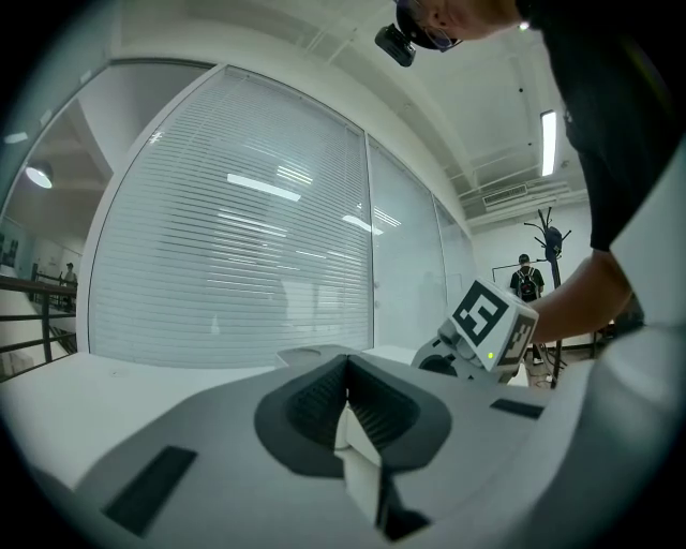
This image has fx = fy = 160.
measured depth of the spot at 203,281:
395 mm
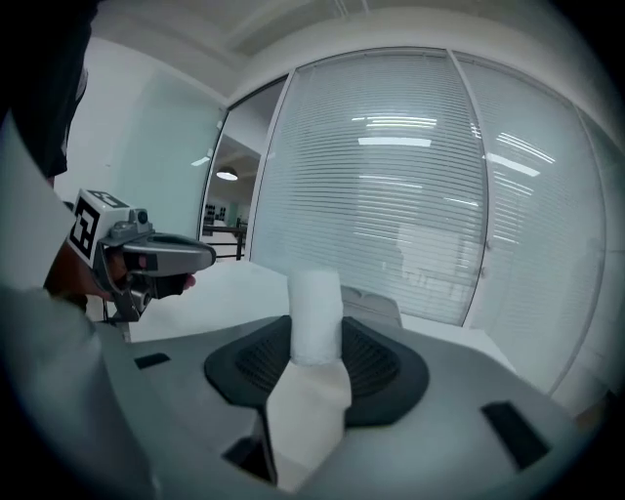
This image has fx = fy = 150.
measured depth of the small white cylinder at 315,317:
93 mm
